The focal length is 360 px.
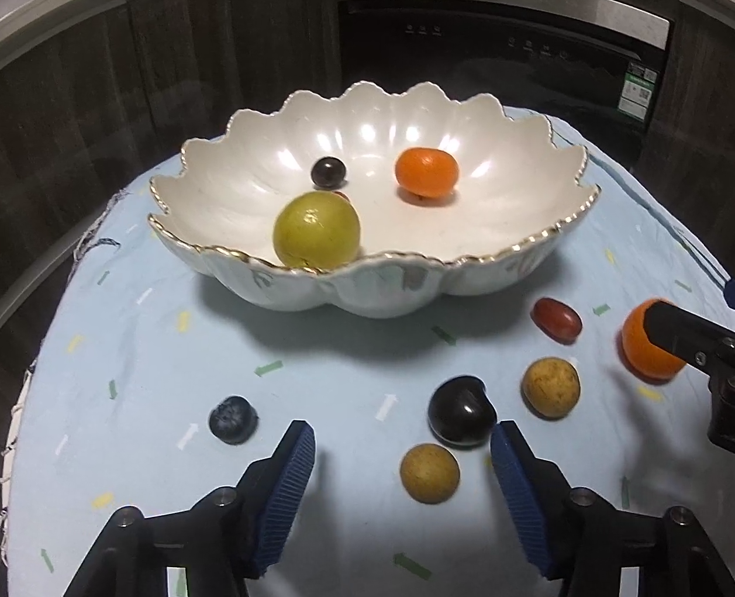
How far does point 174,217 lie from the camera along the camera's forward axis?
0.607ft

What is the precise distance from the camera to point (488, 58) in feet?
1.509

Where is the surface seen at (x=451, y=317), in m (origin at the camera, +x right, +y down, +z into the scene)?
(0.044, 0.010, 0.187)

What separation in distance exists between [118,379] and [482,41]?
24.47 inches

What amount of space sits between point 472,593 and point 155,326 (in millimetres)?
220

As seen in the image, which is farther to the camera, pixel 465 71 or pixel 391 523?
pixel 465 71

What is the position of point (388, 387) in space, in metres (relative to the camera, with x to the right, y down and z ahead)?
(0.009, 0.041, 0.161)

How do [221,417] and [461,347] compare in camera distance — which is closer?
[221,417]

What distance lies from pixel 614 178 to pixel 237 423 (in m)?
0.388

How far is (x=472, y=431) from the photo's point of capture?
127 millimetres

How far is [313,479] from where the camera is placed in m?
0.132

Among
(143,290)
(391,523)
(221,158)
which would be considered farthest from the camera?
(221,158)

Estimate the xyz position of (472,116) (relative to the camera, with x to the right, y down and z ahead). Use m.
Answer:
(0.089, -0.165, 0.282)

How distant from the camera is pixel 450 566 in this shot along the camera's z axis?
0.103 m

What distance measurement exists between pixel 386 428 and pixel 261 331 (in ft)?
0.288

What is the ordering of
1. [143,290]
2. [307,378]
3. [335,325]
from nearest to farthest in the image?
[307,378], [335,325], [143,290]

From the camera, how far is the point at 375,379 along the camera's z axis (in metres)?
0.165

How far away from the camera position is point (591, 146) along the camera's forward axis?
1.115ft

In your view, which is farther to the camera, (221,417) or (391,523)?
(221,417)

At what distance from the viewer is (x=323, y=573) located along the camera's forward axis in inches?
4.10

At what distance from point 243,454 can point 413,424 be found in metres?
0.077

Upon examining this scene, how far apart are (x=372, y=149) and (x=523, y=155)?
0.134 metres

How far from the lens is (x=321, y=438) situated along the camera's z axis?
145 mm
